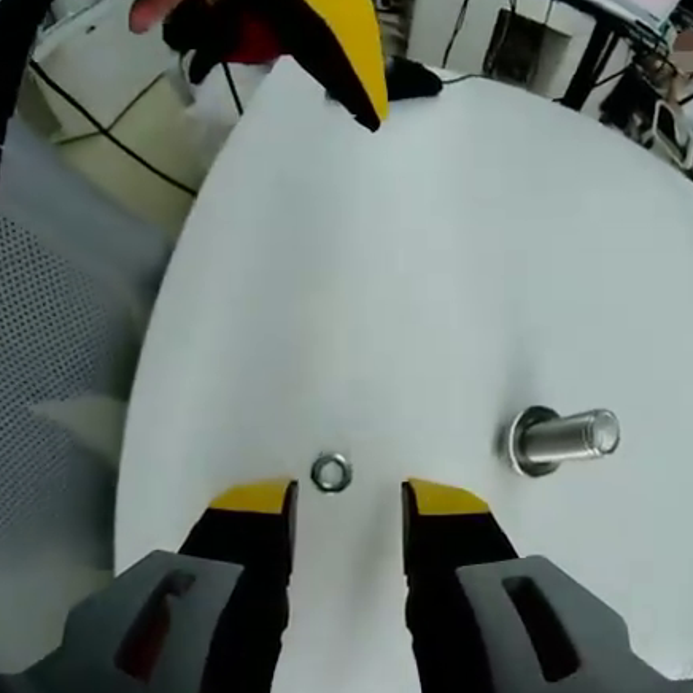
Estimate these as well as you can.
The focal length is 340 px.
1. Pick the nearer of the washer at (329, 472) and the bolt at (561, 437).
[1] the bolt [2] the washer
[1] the bolt
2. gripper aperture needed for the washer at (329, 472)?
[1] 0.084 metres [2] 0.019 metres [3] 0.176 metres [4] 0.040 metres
[2] 0.019 metres
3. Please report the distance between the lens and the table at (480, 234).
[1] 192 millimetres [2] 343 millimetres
[1] 192 millimetres
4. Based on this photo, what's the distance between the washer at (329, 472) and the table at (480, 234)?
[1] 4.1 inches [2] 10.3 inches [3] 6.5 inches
[3] 6.5 inches
